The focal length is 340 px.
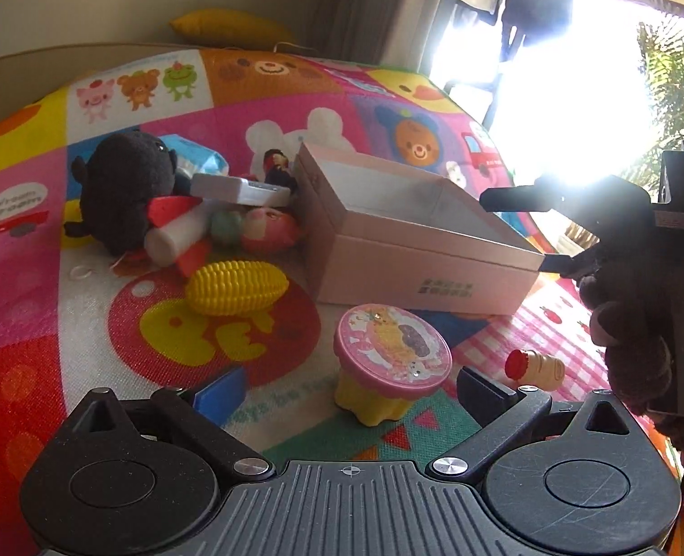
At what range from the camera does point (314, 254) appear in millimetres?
236

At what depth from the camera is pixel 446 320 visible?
257 mm

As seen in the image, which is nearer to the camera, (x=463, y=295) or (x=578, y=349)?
(x=463, y=295)

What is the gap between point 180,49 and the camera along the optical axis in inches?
29.17

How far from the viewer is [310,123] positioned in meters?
0.410

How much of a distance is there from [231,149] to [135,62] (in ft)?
0.709

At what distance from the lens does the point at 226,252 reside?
0.812 feet

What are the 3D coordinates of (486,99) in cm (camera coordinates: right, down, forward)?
(123.7, -155.8, 244.1)

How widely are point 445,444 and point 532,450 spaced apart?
110 mm

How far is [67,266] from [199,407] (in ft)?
0.576

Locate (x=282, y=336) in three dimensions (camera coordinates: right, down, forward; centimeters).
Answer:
(-3.5, 3.4, 19.4)

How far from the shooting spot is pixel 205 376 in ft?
0.500

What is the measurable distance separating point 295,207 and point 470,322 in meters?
0.187

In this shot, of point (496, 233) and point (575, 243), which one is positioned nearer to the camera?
point (496, 233)

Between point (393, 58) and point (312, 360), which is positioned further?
point (393, 58)

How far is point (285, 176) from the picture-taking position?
0.310 metres

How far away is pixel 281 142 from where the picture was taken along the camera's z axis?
39.3 cm

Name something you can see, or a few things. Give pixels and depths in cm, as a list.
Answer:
- open pink box (394,246): 21.6 cm
- black plush toy (123,187): 17.7 cm
- play mat (277,124): 39.3 cm
- yellow toy corn cob (236,287): 18.0 cm
- red cap (517,364): 20.5 cm
- small toy stool (392,359): 13.9 cm
